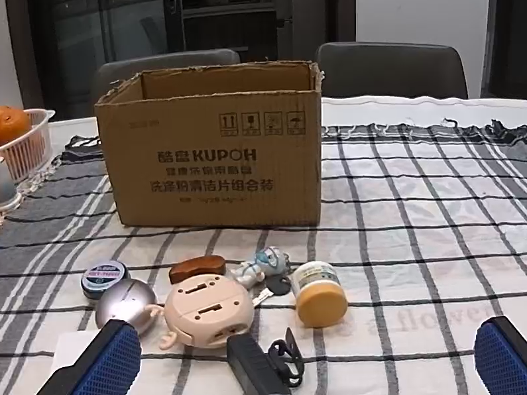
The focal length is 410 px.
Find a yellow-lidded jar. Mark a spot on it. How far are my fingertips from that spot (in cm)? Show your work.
Where the fingertips would meet: at (309, 317), depth ≈ 12.9 cm
Yellow-lidded jar: at (319, 293), depth ≈ 30.4 cm
Forward = object depth − fingertip depth = 30.4 − 12.9 = 17.5 cm
Right of the fingertips ≈ 0.9 cm
Down from the fingertips ≈ 3.1 cm
Distance = √(forward² + right² + down²) = √(17.5² + 0.9² + 3.1²) = 17.8 cm
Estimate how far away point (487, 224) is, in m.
0.44
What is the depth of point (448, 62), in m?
0.91
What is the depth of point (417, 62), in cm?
90.9
